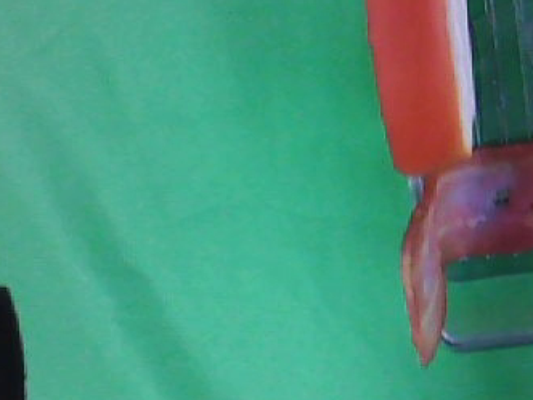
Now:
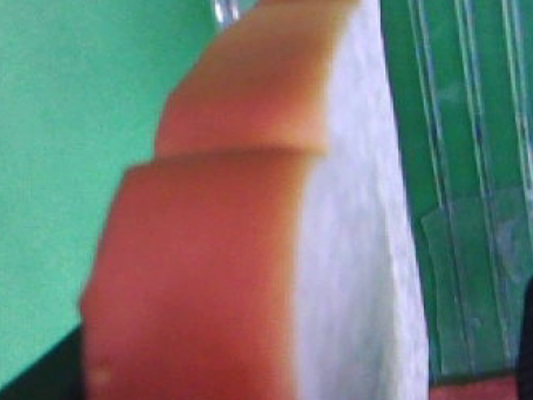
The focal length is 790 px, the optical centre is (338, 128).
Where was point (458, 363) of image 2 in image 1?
[494, 132]
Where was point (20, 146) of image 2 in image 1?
out of view
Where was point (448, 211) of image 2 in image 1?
[491, 16]
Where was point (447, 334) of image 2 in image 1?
[488, 109]
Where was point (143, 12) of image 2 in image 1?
out of view
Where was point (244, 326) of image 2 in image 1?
out of view
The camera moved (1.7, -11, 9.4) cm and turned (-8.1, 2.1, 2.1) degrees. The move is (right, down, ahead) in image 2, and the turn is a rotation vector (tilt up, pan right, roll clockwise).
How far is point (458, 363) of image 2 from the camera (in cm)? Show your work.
Same point in image 1: (494, 132)
Lens distortion: small
Without the rotation = (494, 132) rotated by (8.1, -2.1, -2.1) degrees = (463, 15)
Disparity in y = 15 - 363 = -348 px
Pixels from centre = 15 - 128 = -113 px
Depth = (focal length * move down - pixels from centre * move ahead) / disparity = (790 * (-11) - (-113) * 9.4) / (-348) = (-8690 - (-1062.2)) / (-348) = -7627.8 / (-348) = 21.9 cm
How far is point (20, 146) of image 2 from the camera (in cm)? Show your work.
Same point in image 1: out of view, so can't triangulate
Depth ~ 19.9 cm
